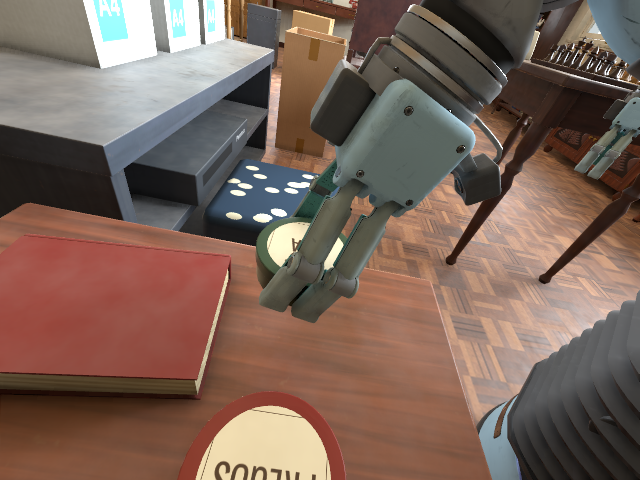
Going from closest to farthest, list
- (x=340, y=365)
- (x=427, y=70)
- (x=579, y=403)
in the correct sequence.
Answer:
(x=427, y=70), (x=340, y=365), (x=579, y=403)

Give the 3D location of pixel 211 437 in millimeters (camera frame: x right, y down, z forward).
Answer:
(-57, 103, 149)

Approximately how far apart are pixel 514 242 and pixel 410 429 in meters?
1.526

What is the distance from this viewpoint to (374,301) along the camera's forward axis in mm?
357

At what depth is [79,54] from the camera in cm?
57.3

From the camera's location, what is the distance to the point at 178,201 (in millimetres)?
674

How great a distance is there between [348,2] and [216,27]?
15.652 feet

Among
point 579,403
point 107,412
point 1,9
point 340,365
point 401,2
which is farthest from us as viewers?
point 401,2

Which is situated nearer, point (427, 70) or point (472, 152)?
point (427, 70)

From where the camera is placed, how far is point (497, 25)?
0.381 feet

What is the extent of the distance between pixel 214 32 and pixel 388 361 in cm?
126.6

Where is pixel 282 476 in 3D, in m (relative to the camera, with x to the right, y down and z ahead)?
(-0.019, 0.118, 0.142)

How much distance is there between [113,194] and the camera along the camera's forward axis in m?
0.411

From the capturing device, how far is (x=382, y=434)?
0.244 m

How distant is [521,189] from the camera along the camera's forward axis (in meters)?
2.047

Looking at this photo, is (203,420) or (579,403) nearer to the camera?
(203,420)

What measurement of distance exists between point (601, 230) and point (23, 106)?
5.208 feet

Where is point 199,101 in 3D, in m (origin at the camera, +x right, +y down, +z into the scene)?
(-0.256, -0.295, 0.606)

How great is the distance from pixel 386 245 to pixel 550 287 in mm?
730

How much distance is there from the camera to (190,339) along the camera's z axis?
0.236 m

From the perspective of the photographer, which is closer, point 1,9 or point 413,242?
point 1,9

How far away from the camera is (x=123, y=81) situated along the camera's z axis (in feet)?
1.823

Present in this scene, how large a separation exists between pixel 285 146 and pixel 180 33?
956 mm
